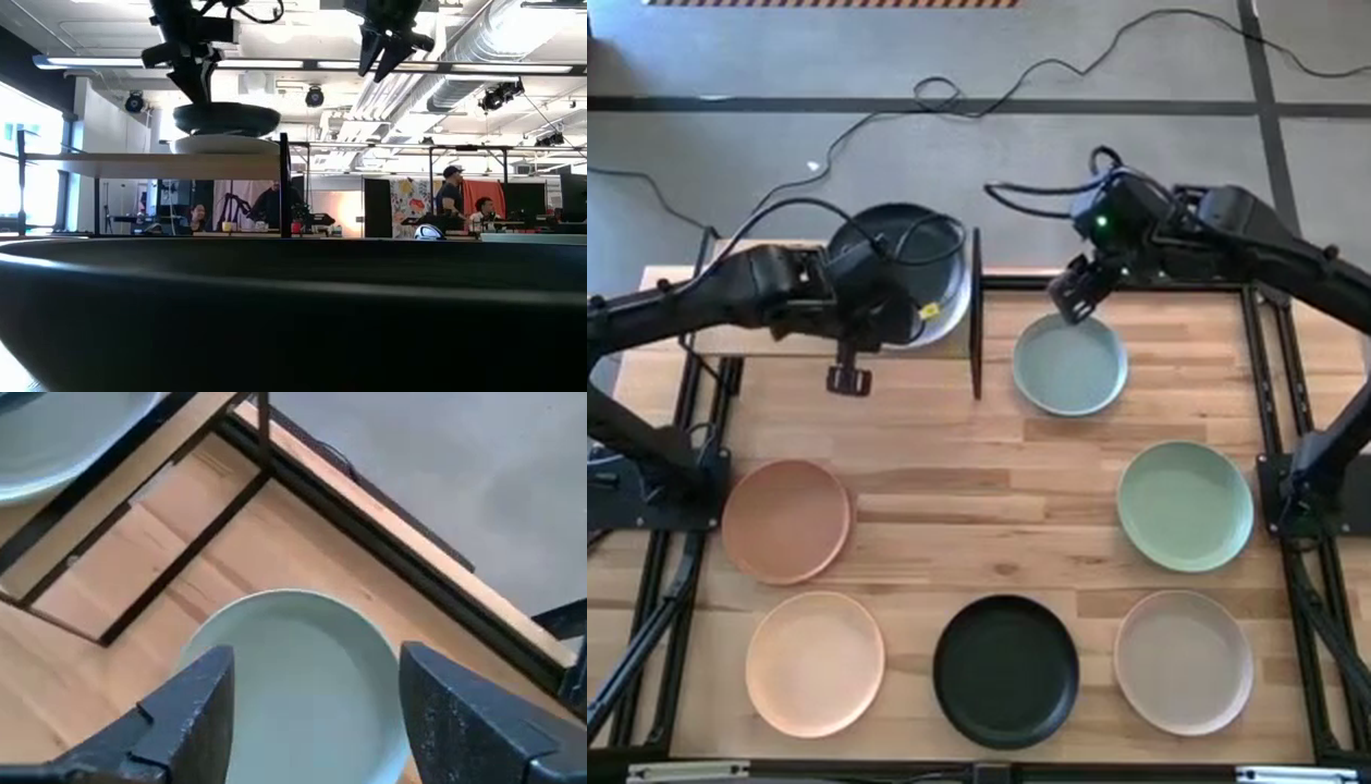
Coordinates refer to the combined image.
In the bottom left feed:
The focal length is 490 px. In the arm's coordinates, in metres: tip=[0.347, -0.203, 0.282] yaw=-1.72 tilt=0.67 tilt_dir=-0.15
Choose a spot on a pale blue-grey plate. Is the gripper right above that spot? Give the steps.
Pale blue-grey plate: pixel (288, 708)
Spot straight below the gripper: (287, 718)
Gap right in the image: about 0.001 m
Gap up in the image: about 0.007 m
Image right, in the arm's axes = (cos(yaw), sin(yaw)) = (cos(-1.72), sin(-1.72)) = (-0.149, -0.989)
Image up, in the arm's axes = (-sin(yaw), cos(yaw)) = (0.989, -0.149)
Move = gap right * image right + gap up * image up = 0.001 * (-0.149, -0.989) + 0.007 * (0.989, -0.149) = (0.007, -0.002) m
Target = tip + move = (0.347, -0.203) + (0.007, -0.002) = (0.354, -0.205) m
Distance to move = sqrt(0.007^2 + (-0.002)^2) = 0.007 m
Lined up (within 0.02 m)? 0.007 < 0.02, so yes
